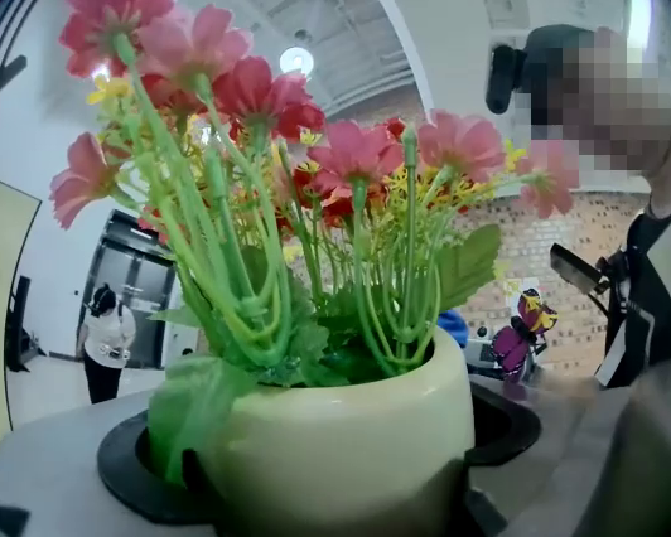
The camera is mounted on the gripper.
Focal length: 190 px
depth of the spot at pixel (495, 303)
1.21 meters

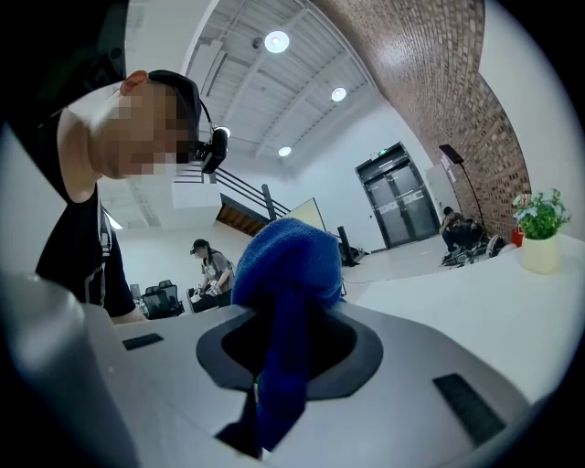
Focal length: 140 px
depth of the spot at pixel (380, 261)
3.32 meters

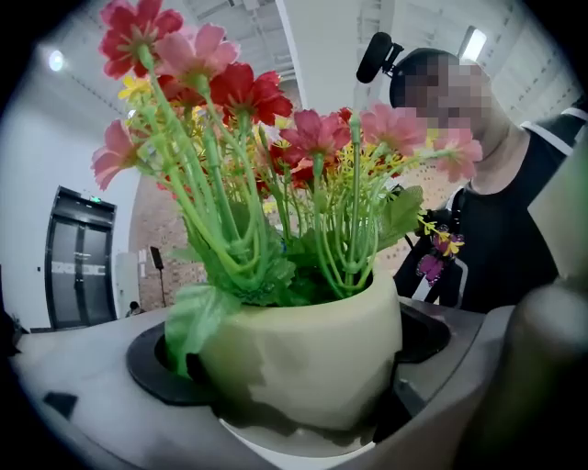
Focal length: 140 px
depth of the spot at pixel (178, 267)
1.94 meters

